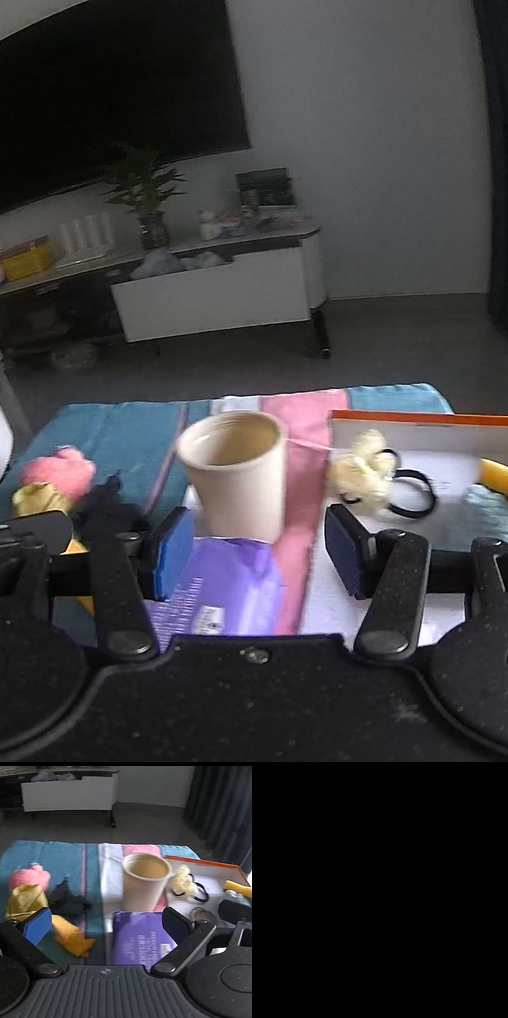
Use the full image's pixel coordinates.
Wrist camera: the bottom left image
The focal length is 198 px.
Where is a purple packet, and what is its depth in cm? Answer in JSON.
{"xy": [140, 938], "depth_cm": 25.3}
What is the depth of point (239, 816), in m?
0.919
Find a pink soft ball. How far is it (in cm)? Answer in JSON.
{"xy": [29, 879], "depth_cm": 35.6}
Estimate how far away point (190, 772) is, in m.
1.469
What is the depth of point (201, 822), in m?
1.380
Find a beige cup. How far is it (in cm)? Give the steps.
Pixel: (146, 883)
Edges: (123, 882), (167, 882)
Span in the image = 167 - 123 = 44 px
Real span ≈ 7.3 cm
Depth = focal length * real span / span in the image = 198 * 7.3 / 44 = 32.8 cm
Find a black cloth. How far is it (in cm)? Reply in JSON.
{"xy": [68, 901], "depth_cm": 33.8}
